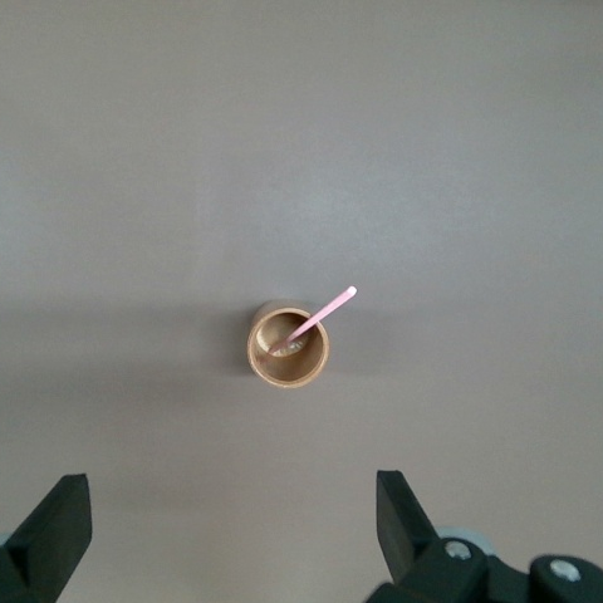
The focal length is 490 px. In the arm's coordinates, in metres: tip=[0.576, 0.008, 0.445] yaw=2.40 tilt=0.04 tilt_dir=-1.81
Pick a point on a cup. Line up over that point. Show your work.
Cup: pixel (294, 364)
Going straight down, the gripper lands at: (259, 330)
Error right in the picture ~ 0.039 m
Error up in the picture ~ -0.044 m
Picture right, in the arm's axes = (cos(yaw), sin(yaw)) = (cos(2.40), sin(2.40)) = (-0.737, 0.675)
Picture up, in the arm's axes = (-sin(yaw), cos(yaw)) = (-0.675, -0.737)
Move = error right * picture right + error up * picture up = 0.039 * (-0.737, 0.675) + (-0.044) * (-0.675, -0.737) = (0.001, 0.059) m
Goal = tip + move = (0.576, 0.008) + (0.001, 0.059) = (0.577, 0.067) m
Length of the move = sqrt(0.001**2 + 0.059**2) = 0.059 m
Already lined up (within 0.02 m)? 0.059 >= 0.02, so no
